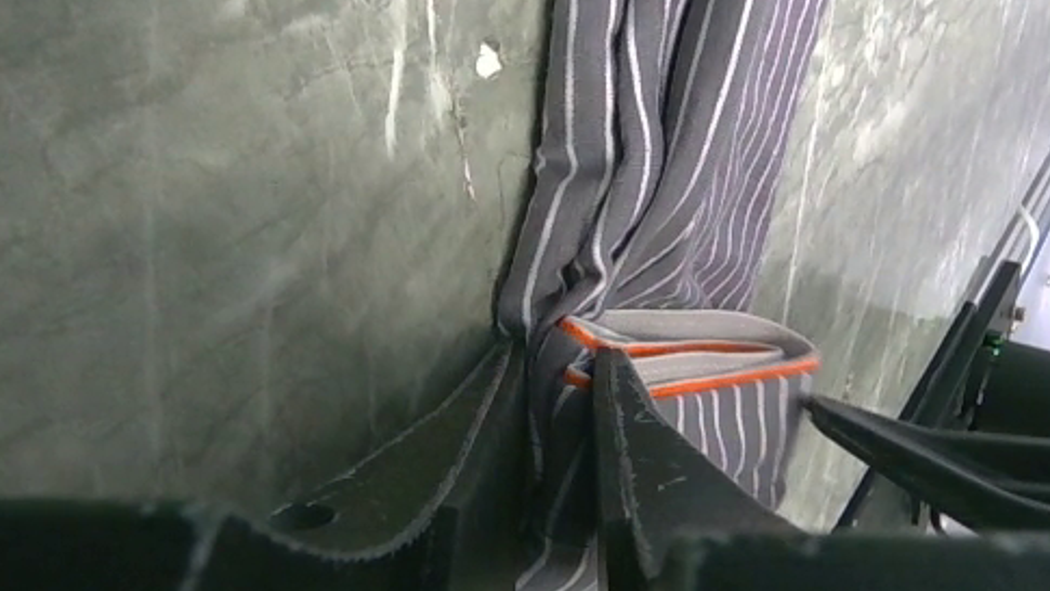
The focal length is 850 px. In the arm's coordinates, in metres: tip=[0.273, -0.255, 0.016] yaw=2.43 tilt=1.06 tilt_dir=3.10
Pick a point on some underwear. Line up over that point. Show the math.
Underwear: pixel (663, 20)
Spot straight below the gripper: (560, 363)
Offset right in the picture ≈ 0.028 m
Offset up in the picture ≈ 0.058 m
Picture right, in the arm's axes = (cos(yaw), sin(yaw)) = (cos(2.43), sin(2.43)) = (-0.757, 0.653)
Picture up, in the arm's axes = (-sin(yaw), cos(yaw)) = (-0.653, -0.757)
Move = offset right × picture right + offset up × picture up = 0.028 × (-0.757, 0.653) + 0.058 × (-0.653, -0.757) = (-0.059, -0.026) m
Goal = tip + move = (0.273, -0.255) + (-0.059, -0.026) = (0.214, -0.281) m
Distance to move = √((-0.059)² + (-0.026)²) = 0.064 m
Lined up to begin with (within 0.02 m)? 0.064 ≥ 0.02, so no
